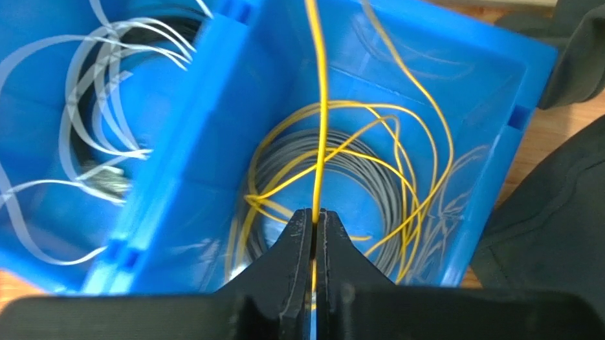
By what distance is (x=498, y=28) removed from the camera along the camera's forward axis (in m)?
0.191

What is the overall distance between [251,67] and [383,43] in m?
0.075

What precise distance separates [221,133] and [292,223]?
112mm

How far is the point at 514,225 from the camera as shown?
246 mm

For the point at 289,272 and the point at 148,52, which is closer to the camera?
the point at 289,272

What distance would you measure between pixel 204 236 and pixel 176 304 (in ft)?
0.769

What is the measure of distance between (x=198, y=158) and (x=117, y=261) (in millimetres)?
62

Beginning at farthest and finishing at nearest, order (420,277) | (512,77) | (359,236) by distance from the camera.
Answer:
(359,236) > (420,277) > (512,77)

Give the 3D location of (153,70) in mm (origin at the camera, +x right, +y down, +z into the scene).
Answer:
(-116, -77, 326)

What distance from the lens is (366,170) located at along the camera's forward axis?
0.961ft

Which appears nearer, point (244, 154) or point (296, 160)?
point (244, 154)

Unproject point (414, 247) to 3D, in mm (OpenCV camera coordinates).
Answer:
(75, 52, 277)

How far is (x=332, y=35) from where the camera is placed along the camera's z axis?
0.249 meters

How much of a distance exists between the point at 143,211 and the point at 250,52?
9.5 centimetres

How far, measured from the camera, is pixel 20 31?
262mm

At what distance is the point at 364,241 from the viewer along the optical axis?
0.290 m

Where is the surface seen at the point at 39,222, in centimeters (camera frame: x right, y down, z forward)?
(-19.3, 3.8, 30.9)

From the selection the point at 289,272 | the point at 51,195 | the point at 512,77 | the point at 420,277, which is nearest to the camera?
the point at 289,272

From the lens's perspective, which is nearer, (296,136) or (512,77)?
(512,77)

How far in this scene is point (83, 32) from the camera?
11.82 inches

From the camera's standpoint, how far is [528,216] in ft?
0.771

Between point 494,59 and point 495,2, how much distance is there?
0.125 m

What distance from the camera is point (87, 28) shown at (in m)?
0.302
